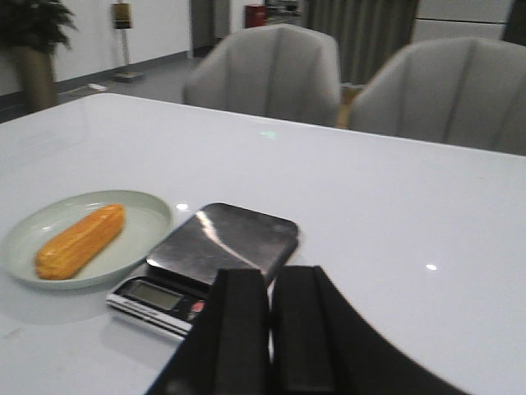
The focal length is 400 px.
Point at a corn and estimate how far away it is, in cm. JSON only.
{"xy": [70, 250], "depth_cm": 44.8}
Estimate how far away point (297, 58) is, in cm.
118.1
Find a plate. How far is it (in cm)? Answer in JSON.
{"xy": [149, 216], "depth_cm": 56.4}
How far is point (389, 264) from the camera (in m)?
0.486
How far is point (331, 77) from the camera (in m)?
1.099
